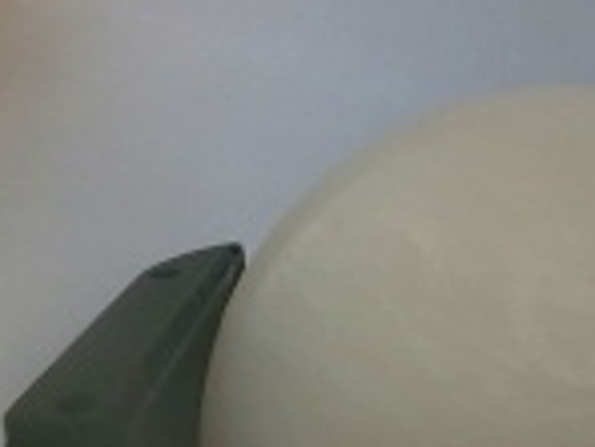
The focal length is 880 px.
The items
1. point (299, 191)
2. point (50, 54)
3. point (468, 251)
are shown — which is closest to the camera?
point (468, 251)

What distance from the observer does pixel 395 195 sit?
7.8 centimetres

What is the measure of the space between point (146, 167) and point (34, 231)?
2.2 cm

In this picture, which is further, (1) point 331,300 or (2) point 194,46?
(2) point 194,46

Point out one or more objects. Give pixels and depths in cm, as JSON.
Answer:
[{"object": "cream-white ball", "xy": [568, 412], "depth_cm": 6.6}]

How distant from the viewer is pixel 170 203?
16.0 cm

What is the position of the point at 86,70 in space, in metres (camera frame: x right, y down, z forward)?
(-0.038, -0.029, 0.175)

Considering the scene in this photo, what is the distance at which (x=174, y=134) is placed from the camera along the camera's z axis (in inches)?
6.49

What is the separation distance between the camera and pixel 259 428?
3.03 inches

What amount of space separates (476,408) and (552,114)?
0.095 ft

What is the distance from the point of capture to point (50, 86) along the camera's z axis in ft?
0.578

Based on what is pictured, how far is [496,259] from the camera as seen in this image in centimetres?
7.2

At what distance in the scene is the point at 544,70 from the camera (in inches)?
5.88

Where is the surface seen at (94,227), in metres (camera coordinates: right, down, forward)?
(-0.034, 0.001, 0.162)

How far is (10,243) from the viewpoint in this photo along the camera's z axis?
0.165 metres

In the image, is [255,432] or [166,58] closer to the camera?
[255,432]

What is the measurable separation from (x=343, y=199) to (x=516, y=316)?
2.0 cm
